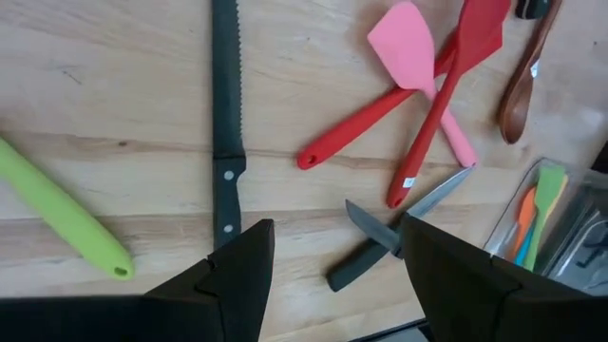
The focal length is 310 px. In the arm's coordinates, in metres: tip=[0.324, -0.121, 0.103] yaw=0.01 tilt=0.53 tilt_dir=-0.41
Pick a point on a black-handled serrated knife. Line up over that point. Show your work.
Black-handled serrated knife: at (225, 142)
Going straight down, the gripper lands at: (242, 126)
Gap right in the image ≈ -0.012 m
Gap up in the image ≈ -0.007 m
Image right, in the arm's axes = (cos(yaw), sin(yaw)) = (cos(0.01), sin(0.01)) = (1.000, 0.010)
Image up, in the arm's axes = (-sin(yaw), cos(yaw)) = (-0.010, 1.000)
Move = gap right × image right + gap up × image up = -0.012 × (1.000, 0.010) + (-0.007) × (-0.010, 1.000) = (-0.012, -0.007) m
New position = tip + move = (0.324, -0.121) + (-0.012, -0.007) = (0.312, -0.128) m
Length of the move = √((-0.012)² + (-0.007)²) = 0.014 m
Lined up before moving (within 0.02 m)? 0.014 < 0.02, so yes
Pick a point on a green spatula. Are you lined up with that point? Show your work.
Green spatula: at (57, 214)
Going straight down, the gripper lands at: (242, 126)
Gap right in the image ≈ -0.105 m
Gap up in the image ≈ -0.028 m
Image right, in the arm's axes = (cos(yaw), sin(yaw)) = (cos(0.01), sin(0.01)) = (1.000, 0.010)
Image up, in the arm's axes = (-sin(yaw), cos(yaw)) = (-0.010, 1.000)
Move = gap right × image right + gap up × image up = -0.105 × (1.000, 0.010) + (-0.028) × (-0.010, 1.000) = (-0.105, -0.029) m
New position = tip + move = (0.324, -0.121) + (-0.105, -0.029) = (0.219, -0.150) m
Length of the move = √((-0.105)² + (-0.029)²) = 0.109 m
Lined up (within 0.02 m)? 0.109 ≥ 0.02, so no
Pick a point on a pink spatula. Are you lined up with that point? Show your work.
Pink spatula: at (417, 66)
Going straight down, the gripper lands at: (242, 126)
Gap right in the image ≈ 0.127 m
Gap up in the image ≈ 0.024 m
Image right, in the arm's axes = (cos(yaw), sin(yaw)) = (cos(0.01), sin(0.01)) = (1.000, 0.010)
Image up, in the arm's axes = (-sin(yaw), cos(yaw)) = (-0.010, 1.000)
Move = gap right × image right + gap up × image up = 0.127 × (1.000, 0.010) + 0.024 × (-0.010, 1.000) = (0.127, 0.025) m
New position = tip + move = (0.324, -0.121) + (0.127, 0.025) = (0.451, -0.096) m
Length of the move = √(0.127² + 0.025²) = 0.129 m
Lined up (within 0.02 m)? 0.129 ≥ 0.02, so no
